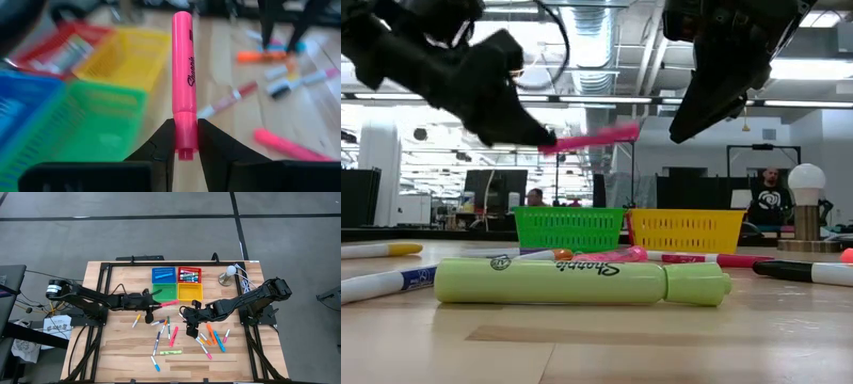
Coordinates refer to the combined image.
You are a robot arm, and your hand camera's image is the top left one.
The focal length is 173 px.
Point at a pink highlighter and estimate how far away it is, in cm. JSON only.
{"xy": [183, 80], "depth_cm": 11.6}
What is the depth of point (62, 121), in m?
0.22
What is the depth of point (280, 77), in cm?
33.6
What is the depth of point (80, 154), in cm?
22.2
